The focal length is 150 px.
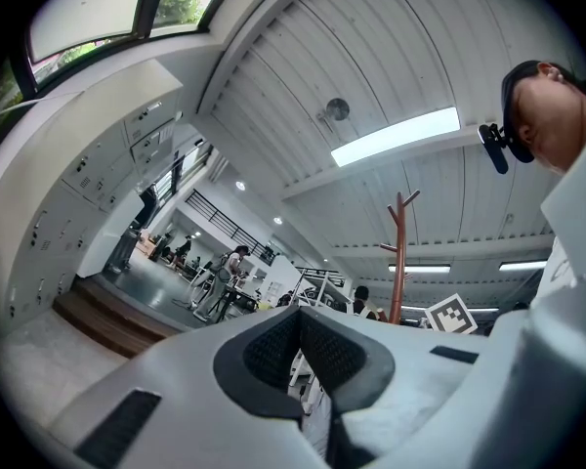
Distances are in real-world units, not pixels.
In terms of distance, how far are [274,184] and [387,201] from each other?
1891 mm

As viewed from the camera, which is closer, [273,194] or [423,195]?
[423,195]

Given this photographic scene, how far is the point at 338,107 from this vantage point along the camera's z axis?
0.953 m

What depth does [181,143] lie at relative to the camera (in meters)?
2.058

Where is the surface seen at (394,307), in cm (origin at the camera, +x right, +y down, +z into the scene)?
(30.6, 22.3, 36.8)

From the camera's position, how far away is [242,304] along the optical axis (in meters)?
3.513

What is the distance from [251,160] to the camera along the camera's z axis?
229.9 cm

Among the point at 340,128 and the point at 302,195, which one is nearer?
the point at 340,128

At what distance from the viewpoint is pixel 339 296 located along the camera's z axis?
2958 millimetres

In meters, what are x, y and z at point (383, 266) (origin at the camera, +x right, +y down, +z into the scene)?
(2.290, 0.813, 3.342)

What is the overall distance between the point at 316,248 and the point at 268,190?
173.1cm

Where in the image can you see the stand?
[399,265]

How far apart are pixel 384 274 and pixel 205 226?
19.127 feet

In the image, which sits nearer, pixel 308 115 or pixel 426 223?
pixel 308 115

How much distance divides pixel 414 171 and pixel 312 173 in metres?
1.403

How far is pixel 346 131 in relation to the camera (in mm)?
1418

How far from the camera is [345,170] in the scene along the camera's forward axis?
164.8 cm

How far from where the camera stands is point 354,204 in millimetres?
2279
